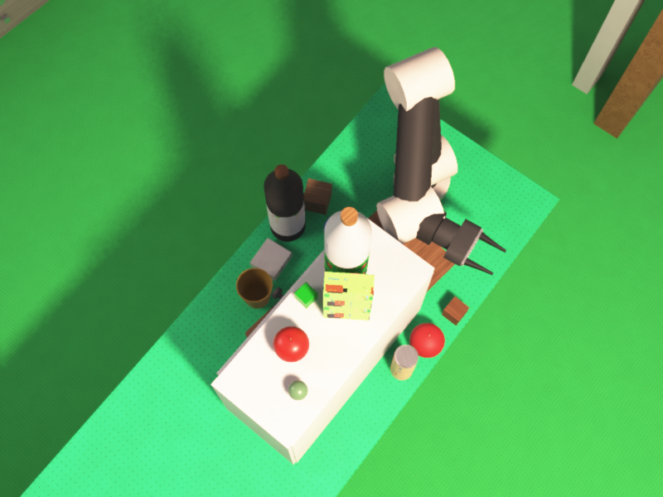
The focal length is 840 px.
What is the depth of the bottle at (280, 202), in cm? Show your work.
True size ≈ 8.4 cm
Edges: (266, 204), (303, 201)
Size in pixels = √((303 - 266)² + (204 - 201)²) = 37 px
Distance = focal length × true size / size in pixels = 840 × 8.4 / 37 = 190.7 cm
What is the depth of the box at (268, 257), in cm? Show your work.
True size ≈ 7.4 cm
Edges: (258, 251), (283, 267)
Size in pixels = √((283 - 258)² + (267 - 251)²) = 30 px
Distance = focal length × true size / size in pixels = 840 × 7.4 / 30 = 207.2 cm
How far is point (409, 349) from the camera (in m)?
1.851
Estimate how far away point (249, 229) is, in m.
2.750
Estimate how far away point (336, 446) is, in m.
1.907
